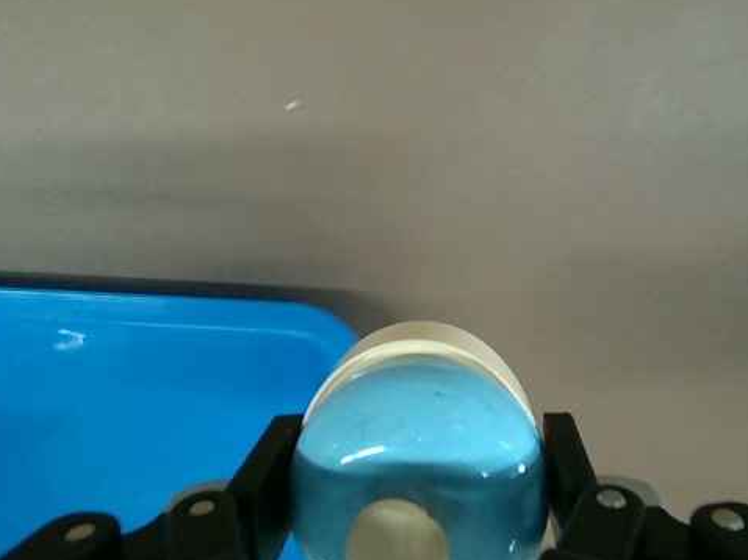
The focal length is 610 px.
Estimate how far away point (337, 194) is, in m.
0.291
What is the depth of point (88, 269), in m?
0.291
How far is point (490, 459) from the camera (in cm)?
12.4
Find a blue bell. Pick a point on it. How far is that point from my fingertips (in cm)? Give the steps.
Where the fingertips would meet: pixel (422, 438), depth ≈ 16.4 cm
Blue bell: pixel (421, 473), depth ≈ 12.1 cm
Ahead = object depth − fingertip depth = 12.1 − 16.4 = -4.3 cm
Right of the fingertips ≈ 0.3 cm
Down from the fingertips ≈ -0.9 cm
Total distance = √(ahead² + right² + down²) = √((-4.3)² + 0.3² + (-0.9)²) = 4.4 cm
